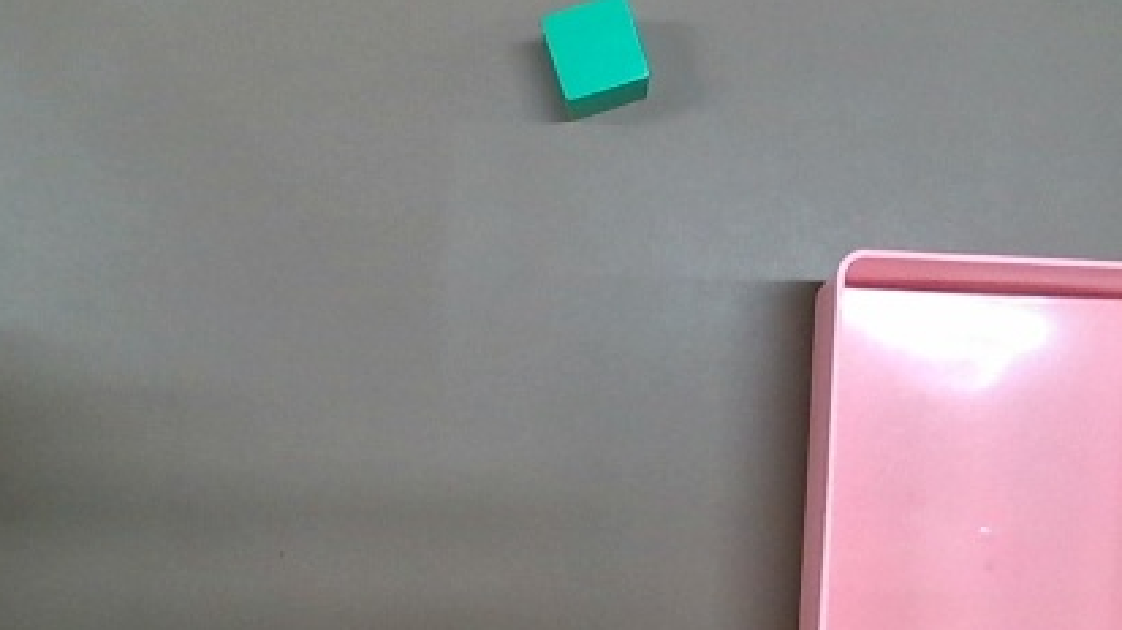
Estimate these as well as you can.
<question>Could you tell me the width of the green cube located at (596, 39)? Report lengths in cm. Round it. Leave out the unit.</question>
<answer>5</answer>
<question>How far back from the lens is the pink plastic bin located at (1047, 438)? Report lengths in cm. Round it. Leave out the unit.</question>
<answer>65</answer>
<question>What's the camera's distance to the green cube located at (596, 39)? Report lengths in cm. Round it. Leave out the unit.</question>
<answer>58</answer>
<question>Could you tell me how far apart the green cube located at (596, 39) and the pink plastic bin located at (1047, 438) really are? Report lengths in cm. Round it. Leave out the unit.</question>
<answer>36</answer>
